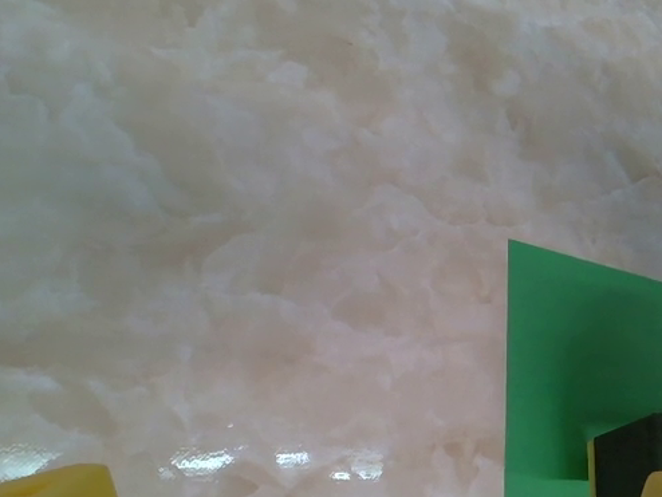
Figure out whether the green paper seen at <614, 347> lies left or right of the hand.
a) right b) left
a) right
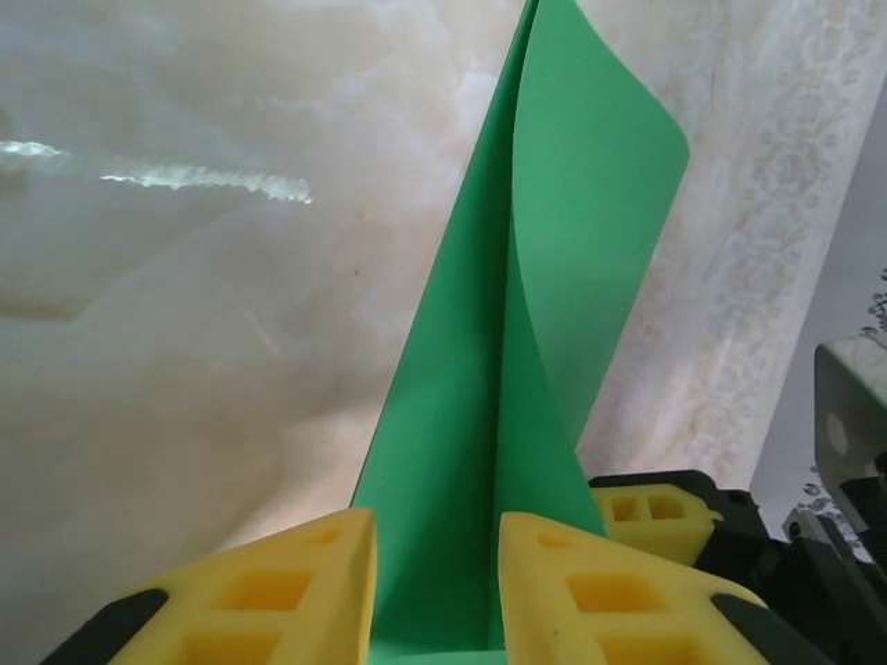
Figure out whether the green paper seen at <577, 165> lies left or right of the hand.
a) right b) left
a) right
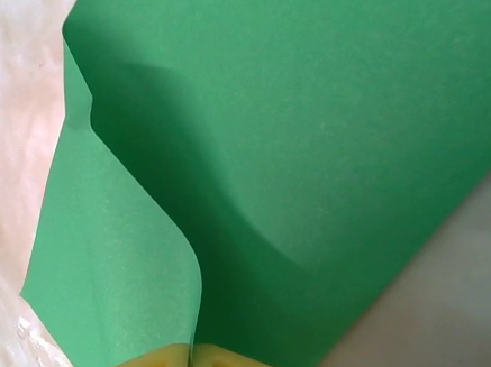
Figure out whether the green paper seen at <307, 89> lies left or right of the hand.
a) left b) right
b) right
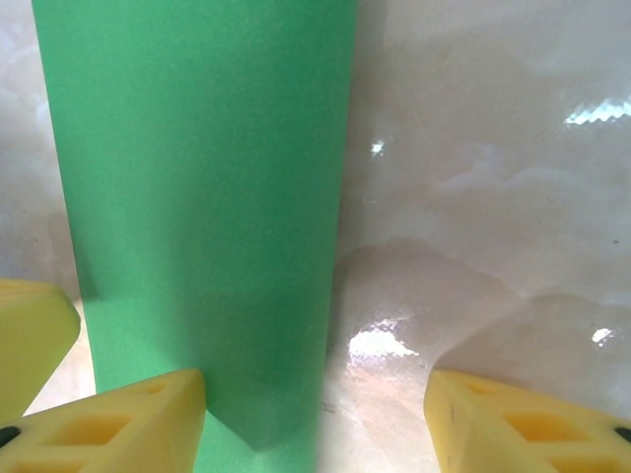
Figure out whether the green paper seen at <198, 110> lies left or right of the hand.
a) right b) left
b) left
